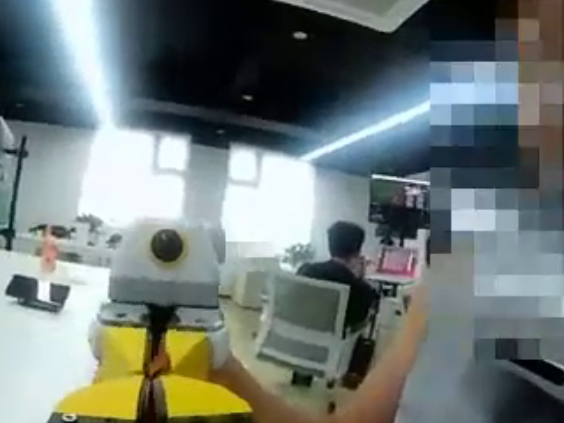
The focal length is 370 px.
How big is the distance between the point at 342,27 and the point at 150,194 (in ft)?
11.215

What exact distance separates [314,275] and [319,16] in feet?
6.110

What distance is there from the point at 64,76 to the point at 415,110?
3.960 meters

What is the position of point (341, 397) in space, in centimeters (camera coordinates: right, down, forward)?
(52.9, 136.3, 254.9)

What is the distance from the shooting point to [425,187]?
2763 millimetres

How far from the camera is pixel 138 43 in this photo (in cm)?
294.4

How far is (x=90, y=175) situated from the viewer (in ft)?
15.071

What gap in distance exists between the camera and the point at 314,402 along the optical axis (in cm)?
239.5

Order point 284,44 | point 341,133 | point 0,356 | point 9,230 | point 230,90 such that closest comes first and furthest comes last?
point 0,356 < point 9,230 < point 284,44 < point 230,90 < point 341,133

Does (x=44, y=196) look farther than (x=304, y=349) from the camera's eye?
Yes

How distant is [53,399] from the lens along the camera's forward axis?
372 mm

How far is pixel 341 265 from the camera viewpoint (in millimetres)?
2092

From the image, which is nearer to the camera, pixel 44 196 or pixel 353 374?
pixel 353 374

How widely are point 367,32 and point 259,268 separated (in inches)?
136.17

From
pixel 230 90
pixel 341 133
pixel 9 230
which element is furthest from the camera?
pixel 341 133

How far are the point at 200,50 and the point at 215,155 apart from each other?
2259 millimetres

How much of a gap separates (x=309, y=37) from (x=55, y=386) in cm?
304.0

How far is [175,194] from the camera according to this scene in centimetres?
498.1

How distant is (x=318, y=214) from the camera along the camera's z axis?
571.5 centimetres

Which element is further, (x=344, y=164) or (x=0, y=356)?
(x=344, y=164)

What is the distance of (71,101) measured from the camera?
4167 millimetres

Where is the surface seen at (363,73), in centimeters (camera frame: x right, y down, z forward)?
(85.6, -128.8, 337.8)

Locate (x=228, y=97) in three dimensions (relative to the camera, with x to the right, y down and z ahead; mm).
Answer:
(-586, -1323, 4185)
